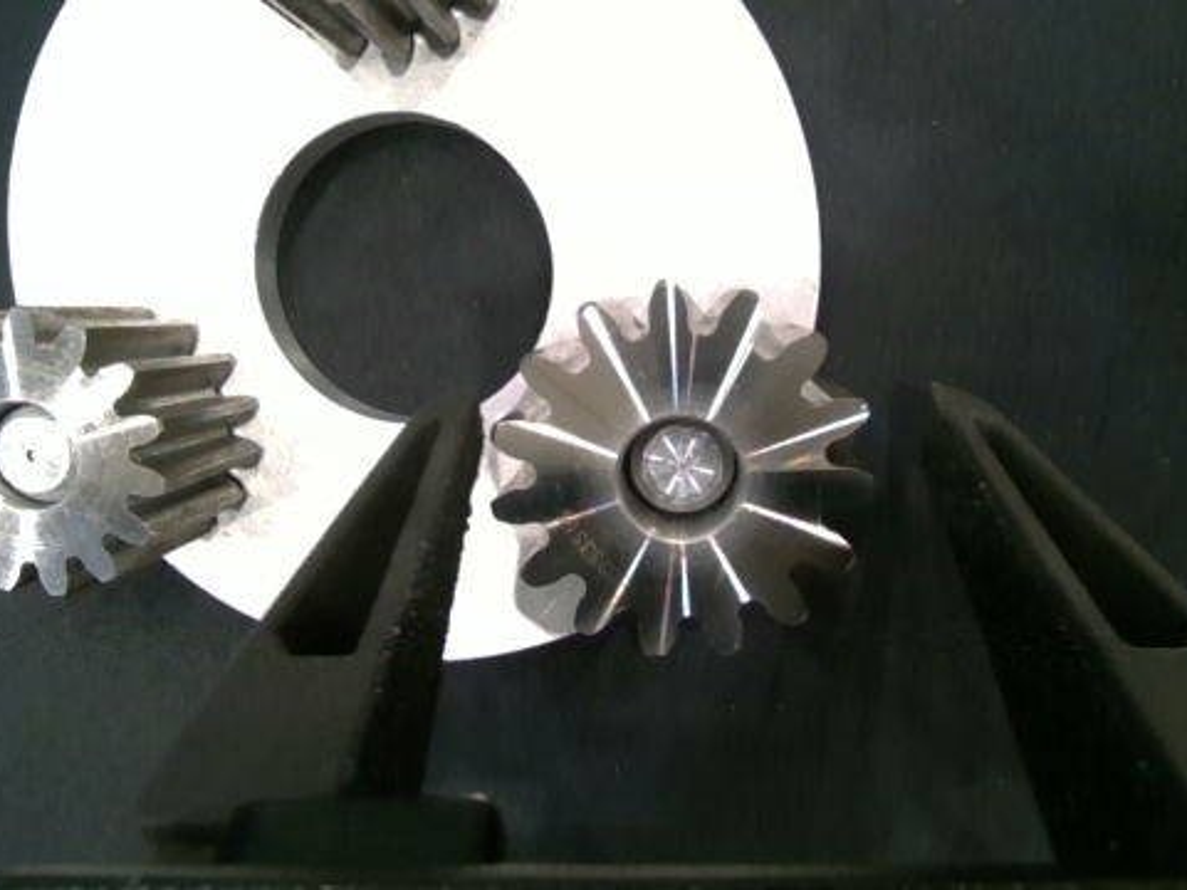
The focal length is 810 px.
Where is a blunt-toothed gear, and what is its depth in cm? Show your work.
Position in the image: (75, 453)
Edges: (72, 310), (72, 584)
Apparent span = 584 − 310 = 274 px
True span ≈ 4.0 cm
Depth = focal length × true span ÷ apparent span = 810 × 4.0 ÷ 274 = 11.8 cm
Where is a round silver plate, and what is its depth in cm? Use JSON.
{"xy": [189, 107], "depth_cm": 13.1}
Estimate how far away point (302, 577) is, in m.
0.087
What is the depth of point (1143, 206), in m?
0.129
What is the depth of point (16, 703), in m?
0.161
